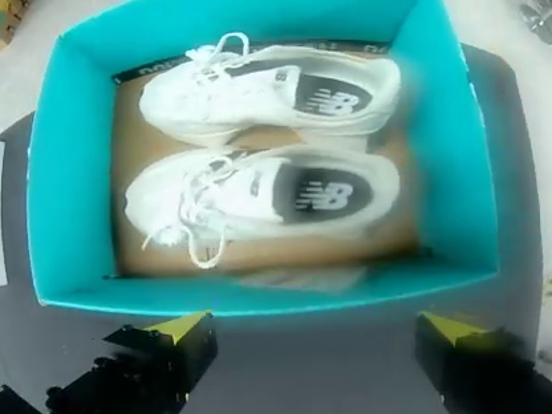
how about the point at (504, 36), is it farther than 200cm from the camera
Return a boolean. False
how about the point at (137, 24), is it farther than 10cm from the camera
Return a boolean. True
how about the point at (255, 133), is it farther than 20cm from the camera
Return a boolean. True
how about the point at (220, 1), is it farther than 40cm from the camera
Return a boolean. False
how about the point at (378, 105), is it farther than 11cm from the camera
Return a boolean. True
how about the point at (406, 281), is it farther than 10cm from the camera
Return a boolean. True
